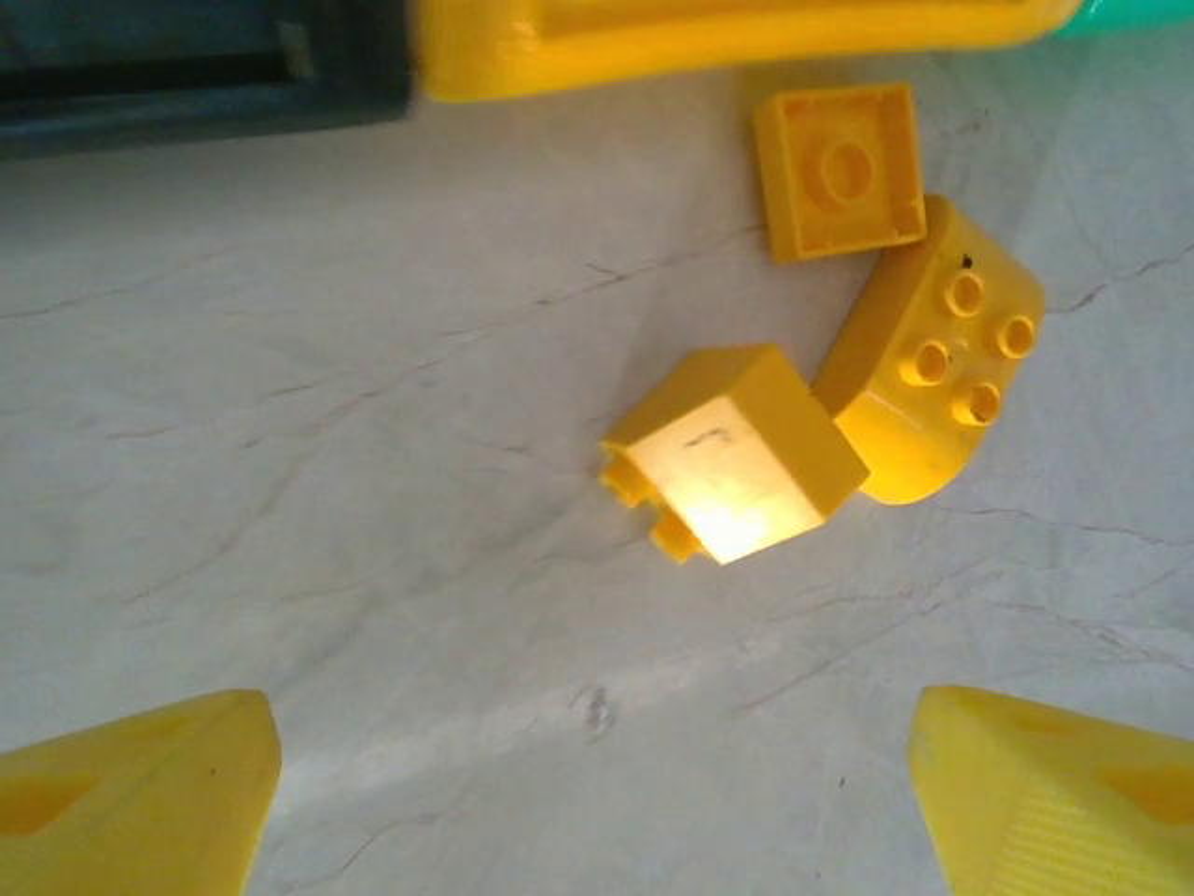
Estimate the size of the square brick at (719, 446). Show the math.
Physical size ≈ 3.9 cm
Edge pixels: (662, 383), (798, 534)
Apparent size = √((798 - 662)² + (534 - 383)²) = 203 px
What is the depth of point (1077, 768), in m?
0.068
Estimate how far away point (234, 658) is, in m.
0.132
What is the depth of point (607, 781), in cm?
15.7
